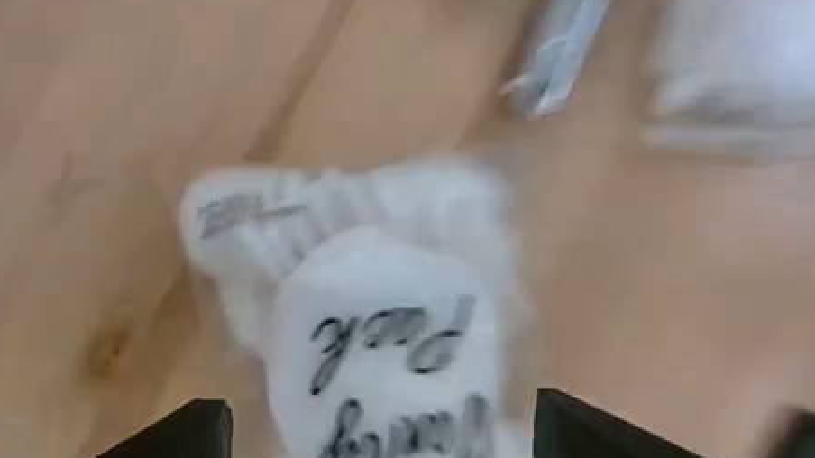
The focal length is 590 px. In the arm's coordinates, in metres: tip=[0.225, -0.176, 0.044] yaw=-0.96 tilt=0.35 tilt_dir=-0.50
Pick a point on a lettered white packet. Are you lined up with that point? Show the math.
Lettered white packet: pixel (386, 401)
Spot straight below the gripper: (354, 386)
Error right in the image ≈ 0.007 m
Error up in the image ≈ -0.004 m
Image right, in the arm's axes = (cos(yaw), sin(yaw)) = (cos(-0.96), sin(-0.96)) = (0.574, -0.819)
Image up, in the arm's axes = (-sin(yaw), cos(yaw)) = (0.819, 0.574)
Move = error right × image right + error up × image up = 0.007 × (0.574, -0.819) + (-0.004) × (0.819, 0.574) = (0.001, -0.008) m
Target = tip + move = (0.225, -0.176) + (0.001, -0.008) = (0.226, -0.184) m
Length of the move = √(0.001² + (-0.008)²) = 0.008 m
Lined up (within 0.02 m)? 0.008 < 0.02, so yes
